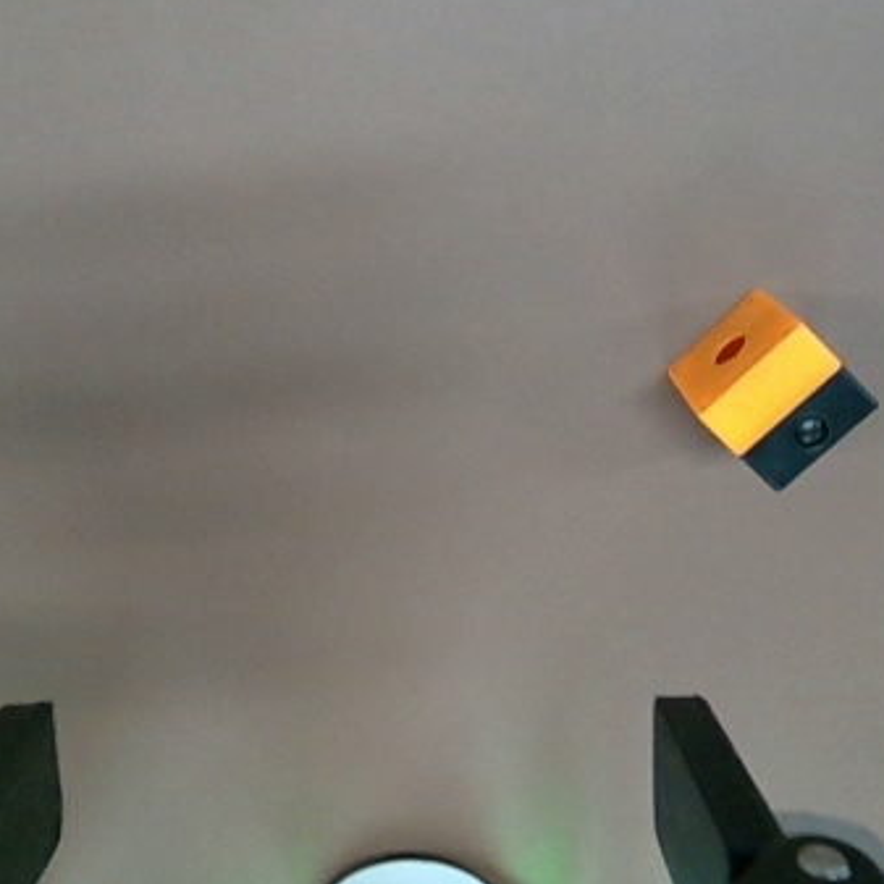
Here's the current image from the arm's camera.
Q: depth of the block seen at (764, 381)
(in cm) Use a full sentence.
A: From where the picture was taken, the block seen at (764, 381) is about 52 cm away.
Q: Give me the width of the block seen at (764, 381), please. (in cm) Use a full sentence.
A: The span of the block seen at (764, 381) from edge to edge is 9 cm.
